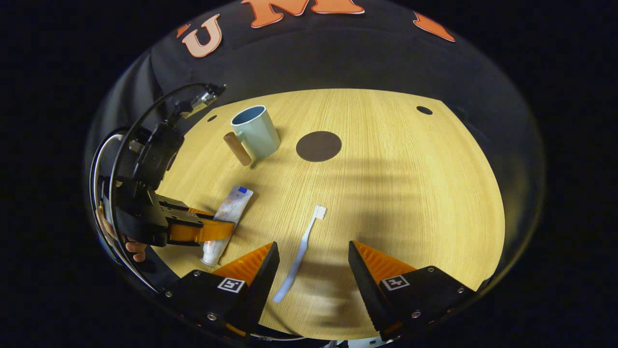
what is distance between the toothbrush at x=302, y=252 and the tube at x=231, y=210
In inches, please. ~5.3 in
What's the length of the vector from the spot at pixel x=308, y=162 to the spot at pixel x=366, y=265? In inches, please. ~9.1 in
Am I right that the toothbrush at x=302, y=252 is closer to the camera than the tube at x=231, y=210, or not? yes
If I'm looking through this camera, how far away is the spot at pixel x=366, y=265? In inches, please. ~3.6 in
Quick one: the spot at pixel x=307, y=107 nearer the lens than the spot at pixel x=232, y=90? yes
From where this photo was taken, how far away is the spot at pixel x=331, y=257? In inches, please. ~7.2 in
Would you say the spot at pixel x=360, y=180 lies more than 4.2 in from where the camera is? yes
